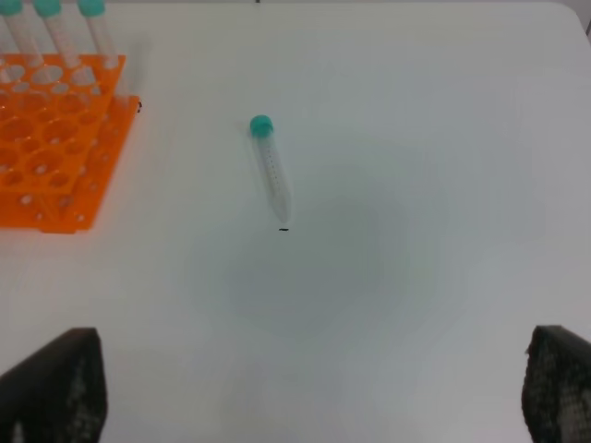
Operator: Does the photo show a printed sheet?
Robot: No
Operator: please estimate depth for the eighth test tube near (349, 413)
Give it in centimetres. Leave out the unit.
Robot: Not found
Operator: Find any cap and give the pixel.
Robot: (260, 125)
